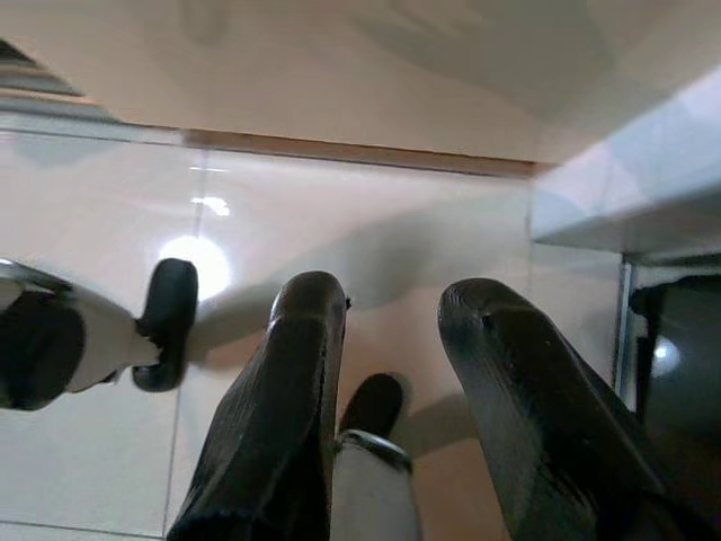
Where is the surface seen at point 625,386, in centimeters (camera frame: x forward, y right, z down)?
(63.4, 37.0, 16.8)

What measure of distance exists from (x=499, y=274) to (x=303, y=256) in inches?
11.13

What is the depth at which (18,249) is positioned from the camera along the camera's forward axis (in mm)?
686

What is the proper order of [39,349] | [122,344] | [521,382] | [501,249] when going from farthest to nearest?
1. [501,249]
2. [122,344]
3. [39,349]
4. [521,382]

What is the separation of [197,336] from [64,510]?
0.318m

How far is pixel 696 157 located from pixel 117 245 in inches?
27.82

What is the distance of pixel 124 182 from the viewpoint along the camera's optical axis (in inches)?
26.91

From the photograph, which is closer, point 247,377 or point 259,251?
point 247,377

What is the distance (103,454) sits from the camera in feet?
2.171

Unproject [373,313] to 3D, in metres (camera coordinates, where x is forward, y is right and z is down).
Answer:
(0.654, 0.018, 0.069)

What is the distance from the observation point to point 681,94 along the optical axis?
0.368 metres

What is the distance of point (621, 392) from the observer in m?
0.633

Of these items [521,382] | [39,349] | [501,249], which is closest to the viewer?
[521,382]

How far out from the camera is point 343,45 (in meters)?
0.374

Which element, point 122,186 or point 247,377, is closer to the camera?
point 247,377

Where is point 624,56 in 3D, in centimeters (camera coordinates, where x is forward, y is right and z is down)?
(34.5, 20.0, -15.8)

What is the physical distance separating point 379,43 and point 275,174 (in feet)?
1.110

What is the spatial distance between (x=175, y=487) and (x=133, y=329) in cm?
29.1

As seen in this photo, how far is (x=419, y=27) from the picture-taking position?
0.341 meters

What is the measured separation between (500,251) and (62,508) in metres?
0.738

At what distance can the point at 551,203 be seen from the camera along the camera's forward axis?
1.964ft

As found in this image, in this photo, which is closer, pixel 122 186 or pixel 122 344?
pixel 122 344

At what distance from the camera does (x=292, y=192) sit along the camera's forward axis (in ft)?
2.189
